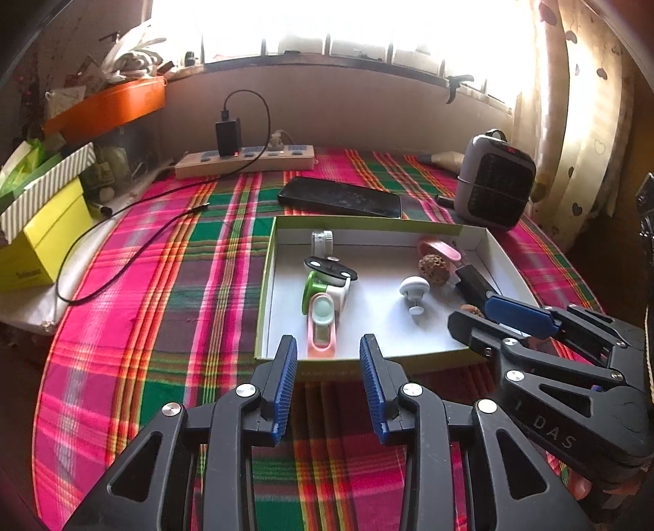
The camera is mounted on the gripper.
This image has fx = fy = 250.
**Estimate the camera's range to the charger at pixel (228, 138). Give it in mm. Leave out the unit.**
370

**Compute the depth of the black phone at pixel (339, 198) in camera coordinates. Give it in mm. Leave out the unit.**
318

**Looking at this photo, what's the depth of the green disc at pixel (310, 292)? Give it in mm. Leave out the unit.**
180

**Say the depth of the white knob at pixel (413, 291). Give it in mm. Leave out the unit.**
203

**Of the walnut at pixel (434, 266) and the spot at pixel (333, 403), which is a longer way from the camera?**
walnut at pixel (434, 266)

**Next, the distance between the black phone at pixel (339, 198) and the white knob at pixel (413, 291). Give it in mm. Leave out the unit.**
172

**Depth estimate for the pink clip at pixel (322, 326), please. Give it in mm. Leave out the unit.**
164

